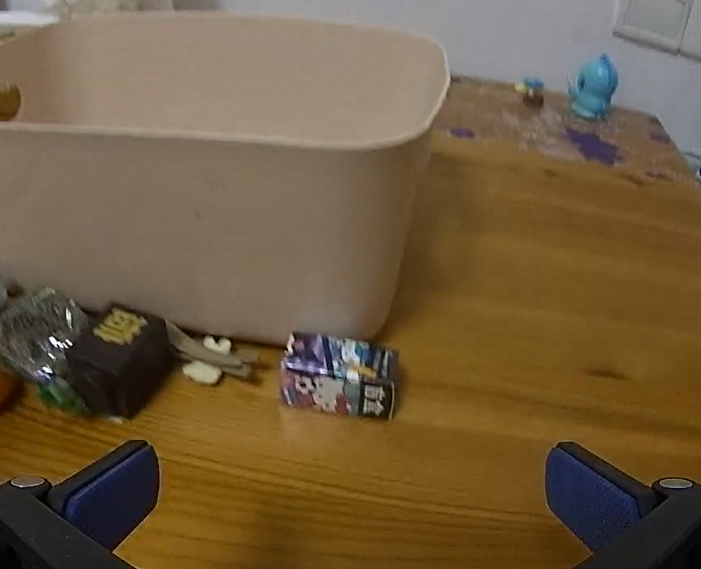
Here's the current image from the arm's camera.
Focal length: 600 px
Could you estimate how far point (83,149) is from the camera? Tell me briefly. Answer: From the viewpoint of this photo, point (83,149) is 8.9 inches away.
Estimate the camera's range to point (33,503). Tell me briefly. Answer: Point (33,503) has a depth from the camera of 3.1 inches.
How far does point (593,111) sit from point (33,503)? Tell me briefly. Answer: The Euclidean distance from point (33,503) to point (593,111) measures 25.5 inches.
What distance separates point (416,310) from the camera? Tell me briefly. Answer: From the viewpoint of this photo, point (416,310) is 13.1 inches away.
